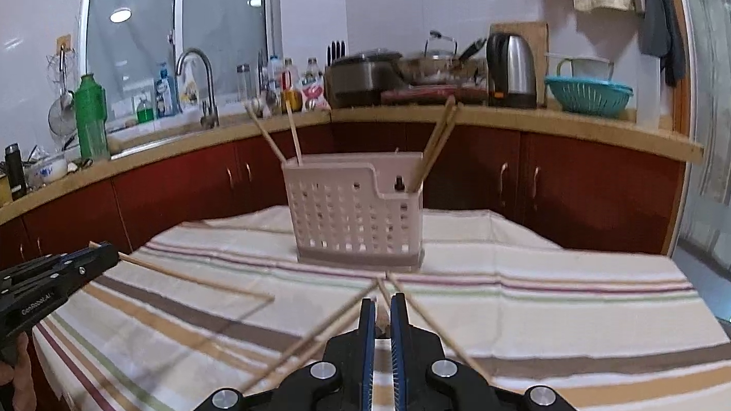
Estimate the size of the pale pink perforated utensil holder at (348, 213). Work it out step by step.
Real span ~ 15.7 cm
Edge pixels: (351, 153), (353, 266)
Span in the image = sqrt((353 - 351)**2 + (266 - 153)**2) = 113 px
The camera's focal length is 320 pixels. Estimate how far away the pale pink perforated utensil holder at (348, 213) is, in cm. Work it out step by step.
Distance from the camera = focal length * real span / span in the image = 320 * 15.7 / 113 = 44.5 cm
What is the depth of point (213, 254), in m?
0.504
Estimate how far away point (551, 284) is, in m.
0.361
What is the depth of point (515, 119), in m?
0.627
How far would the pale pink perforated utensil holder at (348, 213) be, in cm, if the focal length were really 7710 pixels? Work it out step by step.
Distance from the camera = focal length * real span / span in the image = 7710 * 15.7 / 113 = 1071.2 cm
